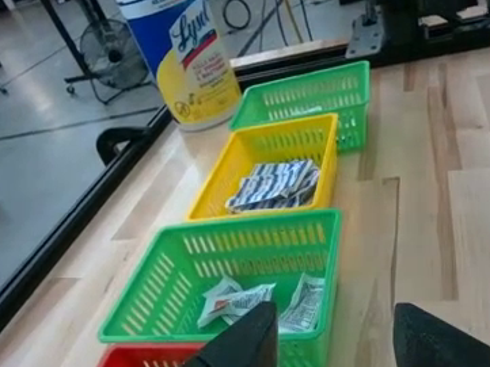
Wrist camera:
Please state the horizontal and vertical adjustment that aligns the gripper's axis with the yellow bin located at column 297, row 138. Left: 1.1 cm, up: 0.3 cm.
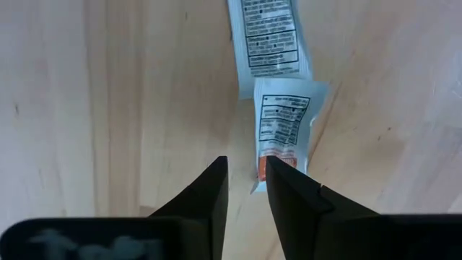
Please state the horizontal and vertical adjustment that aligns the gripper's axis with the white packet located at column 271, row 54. Right: 0.7 cm, up: 5.0 cm.
